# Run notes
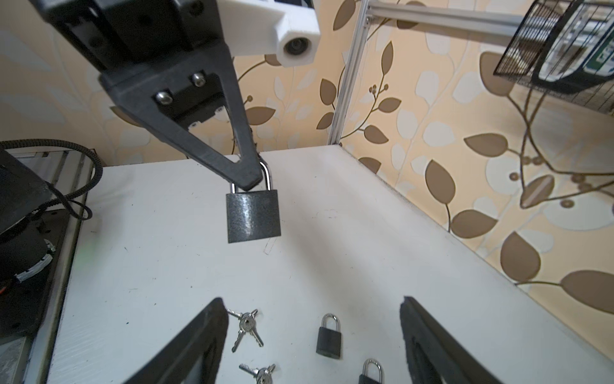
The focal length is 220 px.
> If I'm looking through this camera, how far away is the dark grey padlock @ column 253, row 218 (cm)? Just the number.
13.0
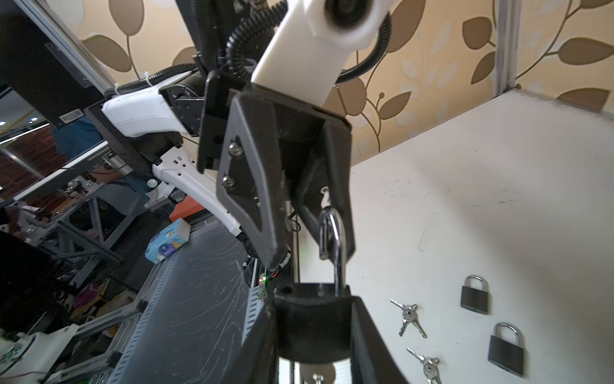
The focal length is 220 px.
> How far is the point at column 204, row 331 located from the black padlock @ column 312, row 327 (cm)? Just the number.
54.1
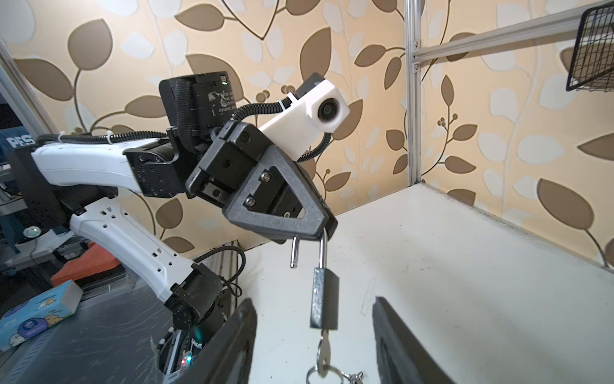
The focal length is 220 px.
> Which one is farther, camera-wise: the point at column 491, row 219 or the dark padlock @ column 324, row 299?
point at column 491, row 219
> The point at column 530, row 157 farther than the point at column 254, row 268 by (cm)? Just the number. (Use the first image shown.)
7.4
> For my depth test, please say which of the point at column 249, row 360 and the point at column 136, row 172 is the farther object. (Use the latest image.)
point at column 136, row 172
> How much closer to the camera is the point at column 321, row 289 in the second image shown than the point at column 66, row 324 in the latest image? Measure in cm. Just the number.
48.2
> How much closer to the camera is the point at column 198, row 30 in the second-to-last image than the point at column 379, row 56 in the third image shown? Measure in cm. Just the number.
53.0
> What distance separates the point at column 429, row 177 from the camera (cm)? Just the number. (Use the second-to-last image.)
52.9
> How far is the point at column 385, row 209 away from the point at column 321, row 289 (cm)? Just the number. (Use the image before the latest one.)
45.5
